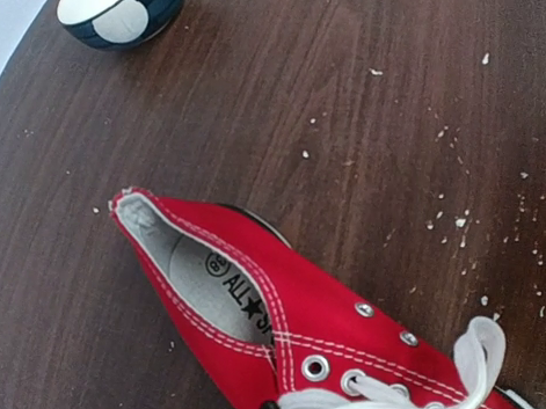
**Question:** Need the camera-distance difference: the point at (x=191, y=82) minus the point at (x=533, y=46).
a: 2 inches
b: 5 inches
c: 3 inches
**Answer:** c

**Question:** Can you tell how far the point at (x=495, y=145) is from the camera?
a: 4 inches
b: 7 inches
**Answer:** b

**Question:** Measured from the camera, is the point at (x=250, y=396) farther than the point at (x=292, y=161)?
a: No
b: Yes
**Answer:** a

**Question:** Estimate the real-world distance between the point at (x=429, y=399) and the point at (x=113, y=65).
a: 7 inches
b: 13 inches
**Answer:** b

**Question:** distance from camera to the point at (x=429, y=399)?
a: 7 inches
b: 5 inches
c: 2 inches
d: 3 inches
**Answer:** b

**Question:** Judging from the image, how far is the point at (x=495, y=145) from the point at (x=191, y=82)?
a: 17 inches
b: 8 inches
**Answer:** b

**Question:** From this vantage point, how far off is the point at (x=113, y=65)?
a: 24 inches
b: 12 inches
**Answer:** b

